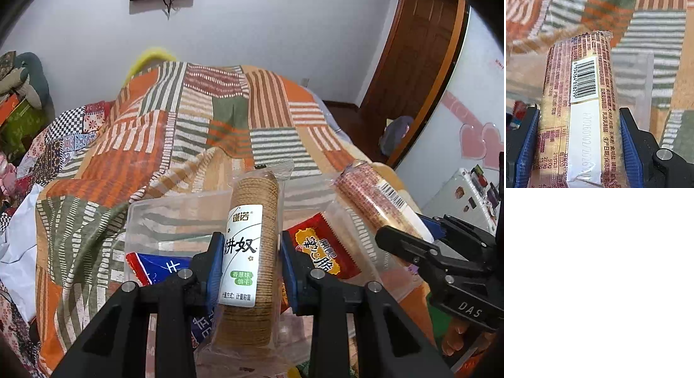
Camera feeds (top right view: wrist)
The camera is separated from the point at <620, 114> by 113 mm.
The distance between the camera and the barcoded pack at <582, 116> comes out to 103 mm.
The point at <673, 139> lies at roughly 201 mm from the camera.
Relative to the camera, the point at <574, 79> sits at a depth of 118 mm.
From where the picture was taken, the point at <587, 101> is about 107 mm away.
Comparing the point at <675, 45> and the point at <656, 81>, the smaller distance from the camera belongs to the point at <656, 81>.
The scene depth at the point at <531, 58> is 340 mm.
